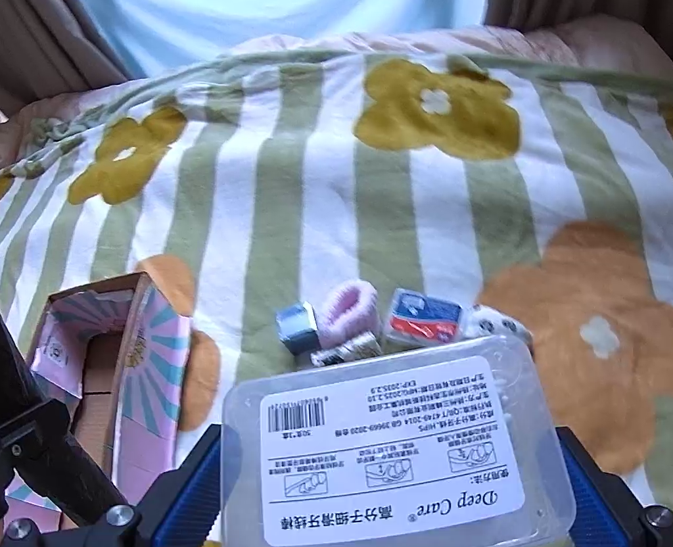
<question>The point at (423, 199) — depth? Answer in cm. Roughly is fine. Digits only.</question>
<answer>47</answer>
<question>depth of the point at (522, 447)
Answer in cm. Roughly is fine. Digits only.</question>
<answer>8</answer>
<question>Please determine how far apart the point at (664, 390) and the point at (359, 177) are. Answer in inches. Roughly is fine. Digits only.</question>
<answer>17</answer>
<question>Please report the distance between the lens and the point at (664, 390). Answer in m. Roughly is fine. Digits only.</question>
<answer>0.30</answer>
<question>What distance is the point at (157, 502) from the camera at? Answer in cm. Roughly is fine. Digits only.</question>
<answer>7</answer>
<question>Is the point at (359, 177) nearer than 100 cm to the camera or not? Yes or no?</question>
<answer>yes</answer>
